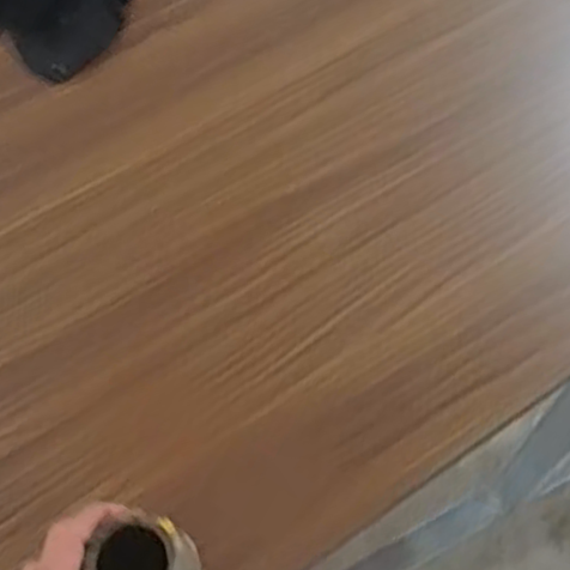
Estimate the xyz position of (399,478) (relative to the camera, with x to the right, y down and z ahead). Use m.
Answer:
(0.077, 0.130, 0.595)

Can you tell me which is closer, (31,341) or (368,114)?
(31,341)

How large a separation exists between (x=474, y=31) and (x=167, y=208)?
332 mm

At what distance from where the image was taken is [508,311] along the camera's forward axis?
0.647 metres

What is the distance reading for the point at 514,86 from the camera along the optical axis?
74.4 centimetres

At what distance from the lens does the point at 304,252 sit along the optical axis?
67.3cm

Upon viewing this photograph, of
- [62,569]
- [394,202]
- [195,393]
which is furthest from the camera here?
[394,202]

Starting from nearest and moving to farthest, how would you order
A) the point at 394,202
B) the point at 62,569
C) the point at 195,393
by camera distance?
1. the point at 62,569
2. the point at 195,393
3. the point at 394,202

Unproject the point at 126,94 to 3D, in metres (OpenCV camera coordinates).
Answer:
(-0.144, -0.173, 0.745)

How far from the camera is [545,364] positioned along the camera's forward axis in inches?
24.74

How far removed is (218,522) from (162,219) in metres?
0.243

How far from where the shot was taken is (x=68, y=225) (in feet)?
2.270

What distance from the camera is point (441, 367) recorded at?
62.6 centimetres

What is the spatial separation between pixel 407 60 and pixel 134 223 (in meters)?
0.291

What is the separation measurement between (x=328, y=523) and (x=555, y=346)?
20.9 centimetres

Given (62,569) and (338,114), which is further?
(338,114)

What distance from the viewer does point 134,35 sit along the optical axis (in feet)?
2.535

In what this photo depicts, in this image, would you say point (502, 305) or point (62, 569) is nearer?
point (62, 569)

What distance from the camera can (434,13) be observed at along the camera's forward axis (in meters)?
0.786

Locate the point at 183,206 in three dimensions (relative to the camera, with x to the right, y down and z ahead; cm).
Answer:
(-8.4, -6.5, 69.4)

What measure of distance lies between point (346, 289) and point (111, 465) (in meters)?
0.217

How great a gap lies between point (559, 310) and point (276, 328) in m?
0.212

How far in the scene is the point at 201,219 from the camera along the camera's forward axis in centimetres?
68.8
